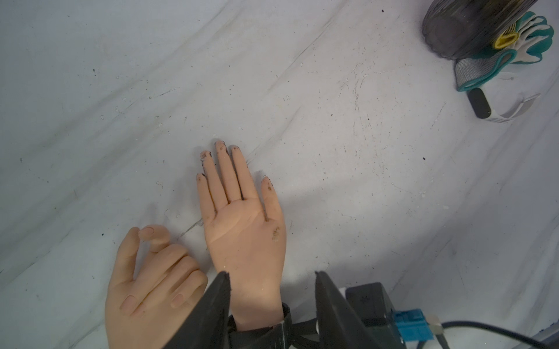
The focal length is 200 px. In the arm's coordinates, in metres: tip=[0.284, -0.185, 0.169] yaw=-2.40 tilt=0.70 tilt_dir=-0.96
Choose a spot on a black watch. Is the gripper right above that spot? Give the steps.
Black watch: pixel (272, 337)
Where the gripper would land: (263, 249)
Offset right in the picture: about 0.008 m
Offset up in the picture: about -0.067 m
Picture right, in the arm's axes = (cos(yaw), sin(yaw)) = (cos(-2.40), sin(-2.40)) = (-0.737, -0.675)
Picture up, in the arm's axes = (-sin(yaw), cos(yaw)) = (0.675, -0.737)
Move = offset right * picture right + offset up * picture up = 0.008 * (-0.737, -0.675) + (-0.067) * (0.675, -0.737) = (-0.051, 0.044) m
Goal = tip + move = (0.284, -0.185) + (-0.051, 0.044) = (0.233, -0.141) m
Length of the move = sqrt((-0.051)^2 + 0.044^2) = 0.067 m
Lined up (within 0.02 m)? 0.067 >= 0.02, so no
